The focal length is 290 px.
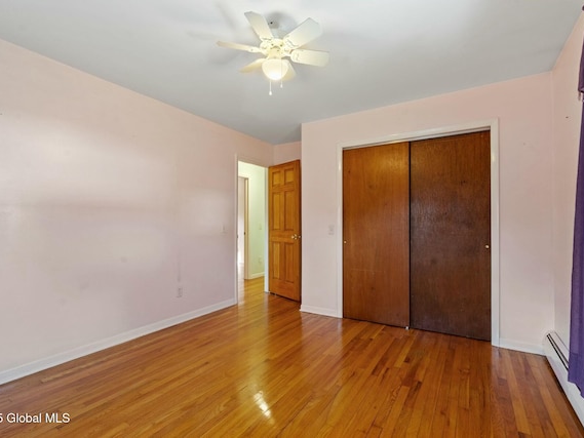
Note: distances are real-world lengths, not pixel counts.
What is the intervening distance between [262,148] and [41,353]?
355 cm

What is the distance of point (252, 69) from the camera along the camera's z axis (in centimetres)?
211

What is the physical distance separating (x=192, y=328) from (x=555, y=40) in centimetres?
397

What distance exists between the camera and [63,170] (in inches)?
94.8

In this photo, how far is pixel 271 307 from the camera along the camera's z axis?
398cm

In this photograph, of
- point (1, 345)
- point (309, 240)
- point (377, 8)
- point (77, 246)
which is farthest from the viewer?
point (309, 240)

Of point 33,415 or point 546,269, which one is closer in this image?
point 33,415

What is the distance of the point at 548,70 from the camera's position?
8.07 ft

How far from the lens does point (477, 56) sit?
2265mm

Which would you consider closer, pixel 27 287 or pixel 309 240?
pixel 27 287

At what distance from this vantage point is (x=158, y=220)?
10.3 feet

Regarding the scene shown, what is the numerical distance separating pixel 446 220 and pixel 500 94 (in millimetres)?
1233

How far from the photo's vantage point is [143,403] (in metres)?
1.87

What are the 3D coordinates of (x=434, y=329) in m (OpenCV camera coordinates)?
(1.48, 1.15, 3.03)

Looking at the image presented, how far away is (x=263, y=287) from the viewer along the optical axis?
514 cm

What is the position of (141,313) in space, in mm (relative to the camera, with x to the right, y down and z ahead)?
(-1522, 953, 2972)

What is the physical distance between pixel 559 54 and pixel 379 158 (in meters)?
1.62

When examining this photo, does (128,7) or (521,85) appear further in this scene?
(521,85)

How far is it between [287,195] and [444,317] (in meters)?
2.56

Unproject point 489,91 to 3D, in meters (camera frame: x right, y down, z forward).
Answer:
(1.84, -1.19, 2.73)

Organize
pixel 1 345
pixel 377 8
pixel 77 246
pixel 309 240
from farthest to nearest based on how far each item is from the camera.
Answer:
1. pixel 309 240
2. pixel 77 246
3. pixel 1 345
4. pixel 377 8

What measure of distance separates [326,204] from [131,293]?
231 cm

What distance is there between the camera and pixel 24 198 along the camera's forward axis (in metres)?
2.20
